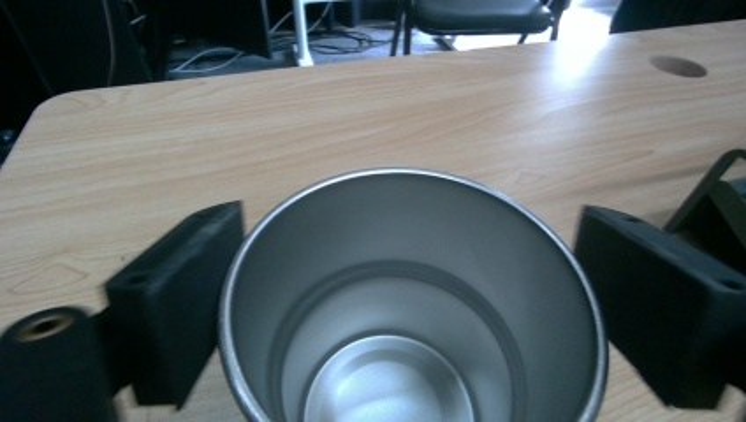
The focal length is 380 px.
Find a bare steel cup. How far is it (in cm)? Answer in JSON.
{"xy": [409, 350], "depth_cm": 11.6}
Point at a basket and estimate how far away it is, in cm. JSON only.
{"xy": [722, 189], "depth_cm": 17.4}
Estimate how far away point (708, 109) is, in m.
0.307
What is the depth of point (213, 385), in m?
0.146
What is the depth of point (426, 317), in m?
0.112
